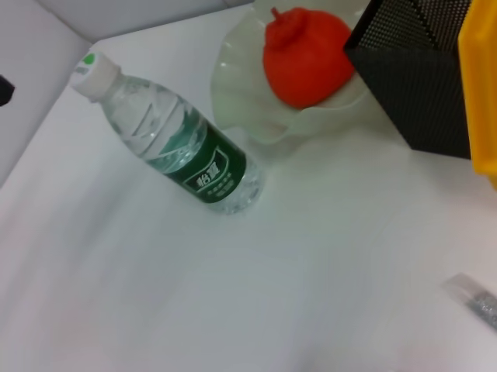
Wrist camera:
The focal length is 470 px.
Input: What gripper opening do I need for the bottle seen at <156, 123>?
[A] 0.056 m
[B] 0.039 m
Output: [A]
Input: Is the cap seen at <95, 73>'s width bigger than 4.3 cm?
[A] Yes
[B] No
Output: [B]
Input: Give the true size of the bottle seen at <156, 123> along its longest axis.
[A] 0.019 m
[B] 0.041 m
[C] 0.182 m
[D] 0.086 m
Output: [C]
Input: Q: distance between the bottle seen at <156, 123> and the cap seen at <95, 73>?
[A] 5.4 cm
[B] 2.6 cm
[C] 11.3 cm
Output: [A]
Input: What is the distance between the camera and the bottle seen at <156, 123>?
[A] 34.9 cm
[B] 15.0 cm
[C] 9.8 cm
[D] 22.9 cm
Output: [A]
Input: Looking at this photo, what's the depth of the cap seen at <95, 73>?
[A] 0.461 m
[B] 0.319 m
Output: [B]
